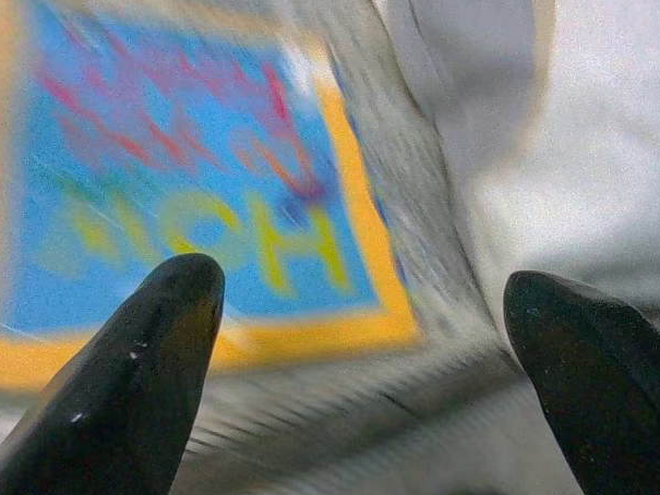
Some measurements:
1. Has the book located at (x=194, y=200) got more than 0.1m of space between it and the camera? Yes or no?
yes
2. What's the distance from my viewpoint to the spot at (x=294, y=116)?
approximately 24.0cm
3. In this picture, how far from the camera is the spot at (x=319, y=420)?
approximately 17.1cm
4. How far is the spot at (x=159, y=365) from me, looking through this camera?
approximately 6.8cm
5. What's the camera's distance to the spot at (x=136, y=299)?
approximately 7.7cm
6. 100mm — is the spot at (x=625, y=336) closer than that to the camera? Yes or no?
yes
